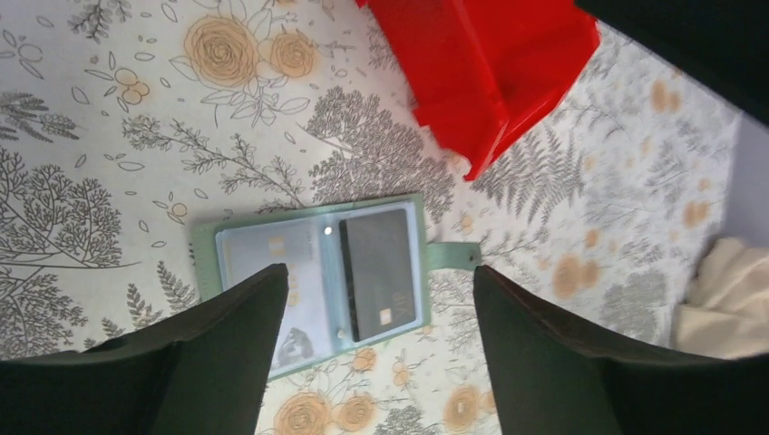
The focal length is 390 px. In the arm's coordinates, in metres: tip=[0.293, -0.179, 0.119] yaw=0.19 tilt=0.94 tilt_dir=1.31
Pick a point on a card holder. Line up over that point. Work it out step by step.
Card holder: pixel (356, 254)
Spot straight below the gripper: (294, 243)
Gap right in the picture ≈ 0.042 m
Gap up in the picture ≈ -0.010 m
Picture right, in the arm's axes = (cos(yaw), sin(yaw)) = (cos(0.19), sin(0.19)) = (0.982, 0.189)
Picture up, in the arm's axes = (-sin(yaw), cos(yaw)) = (-0.189, 0.982)
Move = gap right × picture right + gap up × picture up = 0.042 × (0.982, 0.189) + (-0.010) × (-0.189, 0.982) = (0.043, -0.002) m
Goal = tip + move = (0.293, -0.179) + (0.043, -0.002) = (0.336, -0.181) m
Length of the move = √(0.043² + (-0.002)²) = 0.043 m
Lined up already (within 0.02 m)? 0.043 ≥ 0.02, so no
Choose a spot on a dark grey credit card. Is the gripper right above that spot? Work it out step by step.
Dark grey credit card: pixel (374, 233)
Spot straight below the gripper: (294, 243)
Gap right in the picture ≈ 0.056 m
Gap up in the picture ≈ 0.004 m
Picture right, in the arm's axes = (cos(yaw), sin(yaw)) = (cos(0.19), sin(0.19)) = (0.982, 0.189)
Picture up, in the arm's axes = (-sin(yaw), cos(yaw)) = (-0.189, 0.982)
Move = gap right × picture right + gap up × picture up = 0.056 × (0.982, 0.189) + 0.004 × (-0.189, 0.982) = (0.054, 0.015) m
Goal = tip + move = (0.293, -0.179) + (0.054, 0.015) = (0.347, -0.164) m
Length of the move = √(0.054² + 0.015²) = 0.056 m
Lined up (within 0.02 m)? 0.056 ≥ 0.02, so no
